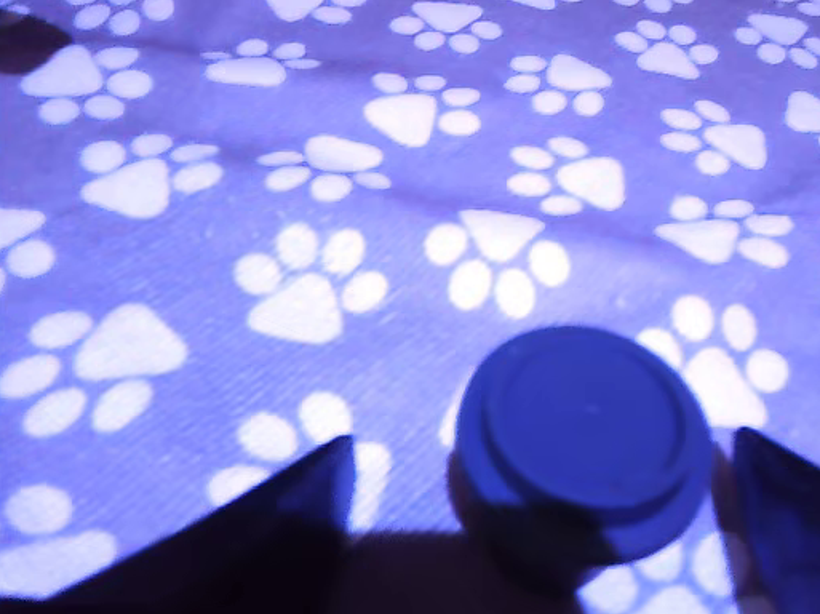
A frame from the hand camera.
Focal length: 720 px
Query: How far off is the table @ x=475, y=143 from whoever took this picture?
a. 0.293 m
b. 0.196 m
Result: b.
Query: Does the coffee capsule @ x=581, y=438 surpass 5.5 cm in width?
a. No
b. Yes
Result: a.
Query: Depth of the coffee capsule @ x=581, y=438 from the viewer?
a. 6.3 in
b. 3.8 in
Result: b.
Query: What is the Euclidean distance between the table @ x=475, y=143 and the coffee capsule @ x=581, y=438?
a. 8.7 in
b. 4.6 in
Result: b.
